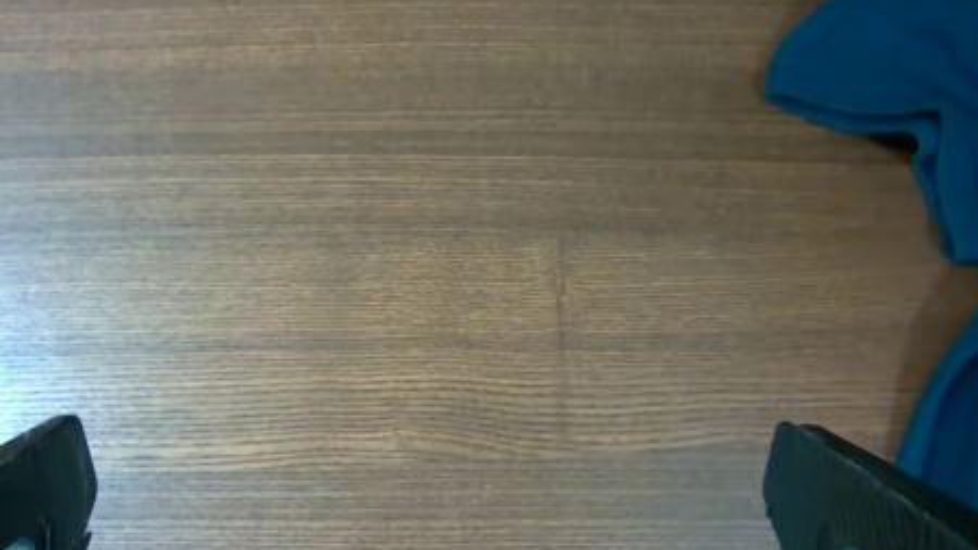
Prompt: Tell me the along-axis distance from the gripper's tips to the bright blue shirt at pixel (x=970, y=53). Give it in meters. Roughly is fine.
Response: Approximately 0.30 meters.

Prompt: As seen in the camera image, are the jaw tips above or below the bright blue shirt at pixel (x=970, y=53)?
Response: In the camera image, the jaw tips are below the bright blue shirt at pixel (x=970, y=53).

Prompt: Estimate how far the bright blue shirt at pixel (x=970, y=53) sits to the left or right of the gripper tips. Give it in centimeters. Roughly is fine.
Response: Approximately 27 centimeters right.

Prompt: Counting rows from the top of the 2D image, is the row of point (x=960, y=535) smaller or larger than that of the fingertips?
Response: The row number is larger for point (x=960, y=535).

